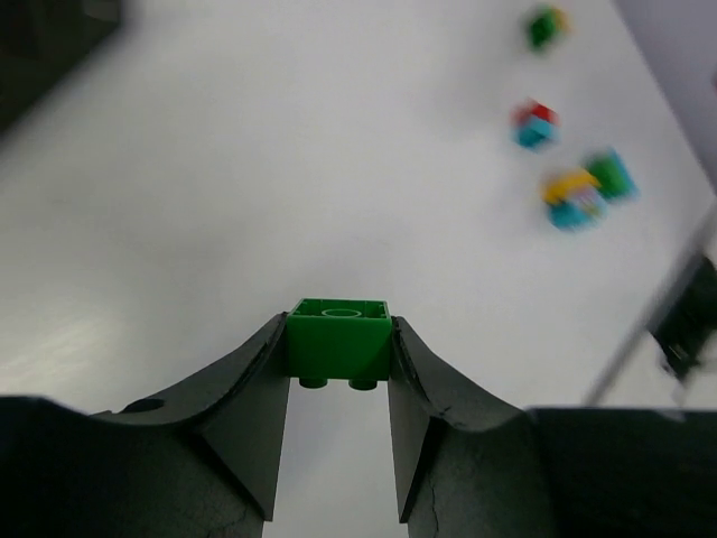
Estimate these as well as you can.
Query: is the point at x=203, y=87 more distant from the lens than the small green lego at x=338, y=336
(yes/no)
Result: Yes
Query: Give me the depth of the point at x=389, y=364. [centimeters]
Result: Depth: 13.4 cm.
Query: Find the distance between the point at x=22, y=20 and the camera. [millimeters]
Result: I'd say 222 mm.
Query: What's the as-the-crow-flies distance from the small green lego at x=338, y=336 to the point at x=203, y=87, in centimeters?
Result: The distance is about 30.3 cm.
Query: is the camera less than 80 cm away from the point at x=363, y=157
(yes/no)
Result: Yes
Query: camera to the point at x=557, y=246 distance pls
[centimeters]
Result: The point at x=557, y=246 sits about 51.2 cm away.
